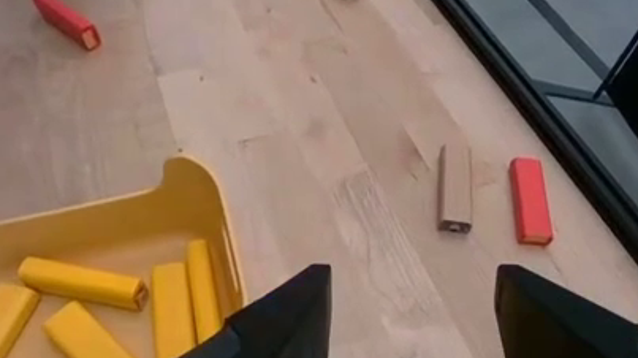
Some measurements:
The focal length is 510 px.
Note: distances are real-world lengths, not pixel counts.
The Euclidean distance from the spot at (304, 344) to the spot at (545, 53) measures 1.968 meters.
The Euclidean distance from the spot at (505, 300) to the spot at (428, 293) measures 0.267 meters.
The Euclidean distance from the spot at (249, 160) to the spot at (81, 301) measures 0.157 meters.
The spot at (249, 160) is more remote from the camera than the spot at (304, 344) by 0.346 meters.
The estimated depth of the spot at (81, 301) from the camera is 0.346 meters.
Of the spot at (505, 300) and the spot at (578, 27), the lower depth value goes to the spot at (505, 300).
